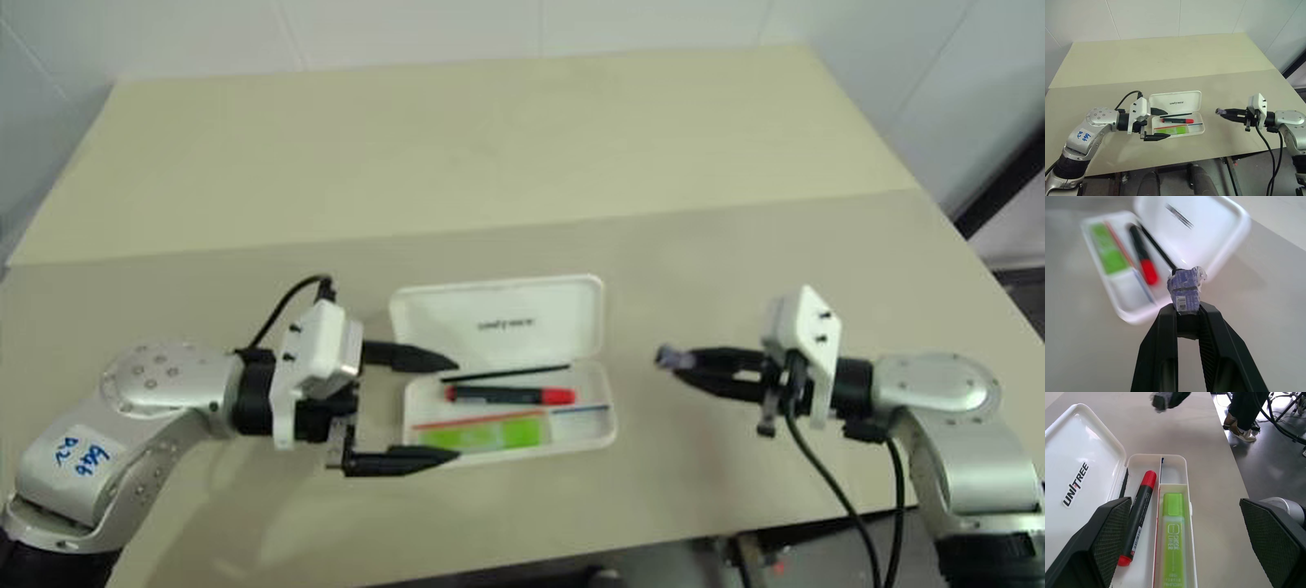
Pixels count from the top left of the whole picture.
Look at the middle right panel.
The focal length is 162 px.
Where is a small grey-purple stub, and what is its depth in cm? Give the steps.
Pixel: (1185, 290)
Edge pixels: (1179, 312), (1189, 269)
Span in the image = sqrt((1189 - 1179)^2 + (312 - 269)^2) = 44 px
Actual span: about 2.4 cm
Distance from the camera = focal length * actual span / span in the image = 162 * 2.4 / 44 = 8.8 cm
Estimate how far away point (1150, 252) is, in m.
0.247
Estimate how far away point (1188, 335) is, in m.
0.083
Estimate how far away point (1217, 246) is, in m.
0.177
